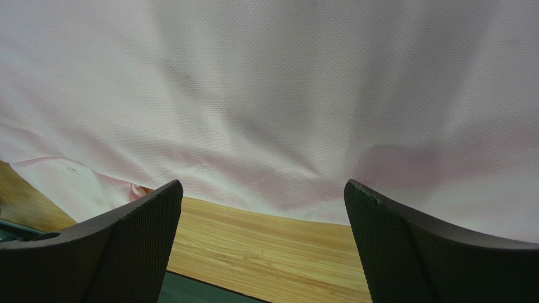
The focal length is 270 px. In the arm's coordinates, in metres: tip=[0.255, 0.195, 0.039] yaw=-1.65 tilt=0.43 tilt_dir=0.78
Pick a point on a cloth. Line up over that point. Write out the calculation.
Cloth: pixel (262, 100)
Where the gripper would land: (280, 153)
Gap right in the picture ~ -0.010 m
Gap up in the picture ~ 0.035 m
Picture right, in the arm's axes = (cos(yaw), sin(yaw)) = (cos(-1.65), sin(-1.65)) = (-0.079, -0.997)
Picture up, in the arm's axes = (-sin(yaw), cos(yaw)) = (0.997, -0.079)
Move = gap right * picture right + gap up * picture up = -0.010 * (-0.079, -0.997) + 0.035 * (0.997, -0.079) = (0.036, 0.007) m
New position = tip + move = (0.255, 0.195) + (0.036, 0.007) = (0.291, 0.202) m
Distance to move = sqrt(0.036**2 + 0.007**2) = 0.037 m
Lined up before moving (within 0.02 m)? 0.037 >= 0.02, so no
